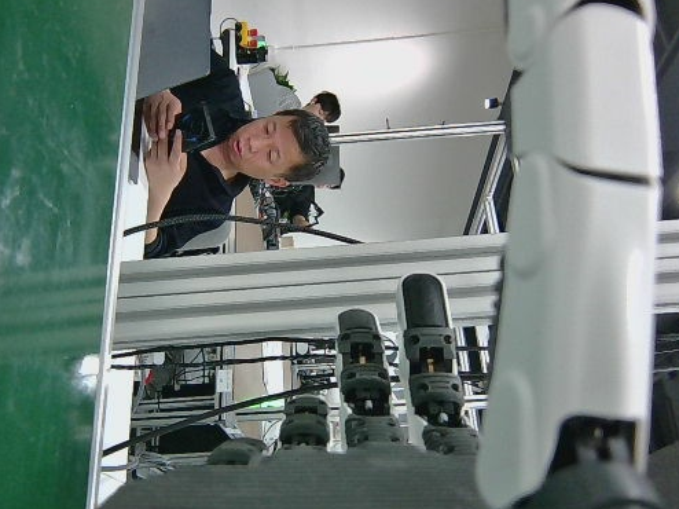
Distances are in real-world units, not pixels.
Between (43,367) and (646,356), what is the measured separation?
21.8cm

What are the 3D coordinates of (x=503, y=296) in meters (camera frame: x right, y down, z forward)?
(0.018, 0.005, 0.072)

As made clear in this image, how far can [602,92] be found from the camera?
0.228ft

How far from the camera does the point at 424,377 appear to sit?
22.2 cm

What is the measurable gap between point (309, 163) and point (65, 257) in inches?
51.83

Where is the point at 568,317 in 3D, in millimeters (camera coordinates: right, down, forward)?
(23, 6, 65)

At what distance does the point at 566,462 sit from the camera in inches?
2.46

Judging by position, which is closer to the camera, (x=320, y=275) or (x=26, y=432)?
(x=26, y=432)

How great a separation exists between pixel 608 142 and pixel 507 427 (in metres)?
0.032

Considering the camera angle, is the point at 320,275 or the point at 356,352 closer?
the point at 356,352

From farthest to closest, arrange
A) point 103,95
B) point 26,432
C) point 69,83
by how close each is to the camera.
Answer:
1. point 103,95
2. point 69,83
3. point 26,432

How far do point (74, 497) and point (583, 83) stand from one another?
0.834 ft

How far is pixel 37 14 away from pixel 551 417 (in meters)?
0.252

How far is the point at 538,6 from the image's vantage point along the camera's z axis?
0.076 meters

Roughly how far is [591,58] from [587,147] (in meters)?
0.010

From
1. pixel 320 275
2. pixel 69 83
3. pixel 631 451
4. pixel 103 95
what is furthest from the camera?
pixel 320 275

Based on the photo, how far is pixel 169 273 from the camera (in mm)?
468

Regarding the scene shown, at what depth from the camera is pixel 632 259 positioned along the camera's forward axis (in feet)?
0.215

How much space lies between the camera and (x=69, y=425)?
0.819 feet

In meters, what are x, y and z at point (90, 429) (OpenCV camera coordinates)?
(-0.111, 0.078, 0.275)

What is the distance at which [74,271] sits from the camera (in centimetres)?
27.0

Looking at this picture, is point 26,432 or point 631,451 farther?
point 26,432

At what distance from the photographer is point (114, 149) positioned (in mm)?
345
